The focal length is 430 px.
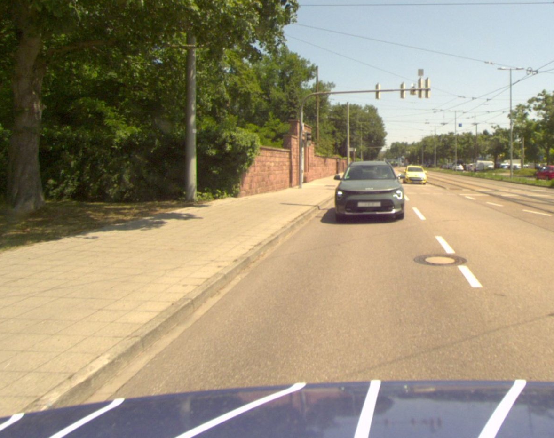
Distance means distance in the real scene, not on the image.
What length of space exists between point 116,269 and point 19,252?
231cm

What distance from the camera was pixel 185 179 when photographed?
48.5ft

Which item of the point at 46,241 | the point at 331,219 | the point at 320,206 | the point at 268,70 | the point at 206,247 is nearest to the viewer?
the point at 206,247

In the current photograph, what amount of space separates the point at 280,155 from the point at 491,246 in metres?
15.1

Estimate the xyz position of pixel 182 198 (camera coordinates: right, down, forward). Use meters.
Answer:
(-2.95, -0.76, 15.68)

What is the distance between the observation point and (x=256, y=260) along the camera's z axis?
7.43 metres

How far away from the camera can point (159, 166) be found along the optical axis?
16.2 meters

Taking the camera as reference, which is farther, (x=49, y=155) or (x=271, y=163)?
(x=271, y=163)

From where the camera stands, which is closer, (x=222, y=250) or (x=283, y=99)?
(x=222, y=250)

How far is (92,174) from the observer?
17.0 meters

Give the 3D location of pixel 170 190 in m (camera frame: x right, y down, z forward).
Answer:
(-3.44, -1.06, 16.02)

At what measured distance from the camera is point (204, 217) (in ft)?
39.5

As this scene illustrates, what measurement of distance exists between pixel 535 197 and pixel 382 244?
45.5ft

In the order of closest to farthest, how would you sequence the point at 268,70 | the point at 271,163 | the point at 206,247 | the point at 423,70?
the point at 206,247, the point at 271,163, the point at 423,70, the point at 268,70

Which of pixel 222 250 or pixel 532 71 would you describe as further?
pixel 532 71

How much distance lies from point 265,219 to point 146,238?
3.35m

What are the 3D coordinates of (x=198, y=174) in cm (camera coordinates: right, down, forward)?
(-253, -163, 1602)

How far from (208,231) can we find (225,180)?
19.9 ft

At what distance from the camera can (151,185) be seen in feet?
50.2

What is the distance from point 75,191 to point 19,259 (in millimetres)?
8545

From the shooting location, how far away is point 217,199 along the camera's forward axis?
1543cm

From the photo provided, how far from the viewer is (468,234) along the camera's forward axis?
28.9 ft

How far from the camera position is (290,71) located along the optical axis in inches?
2697
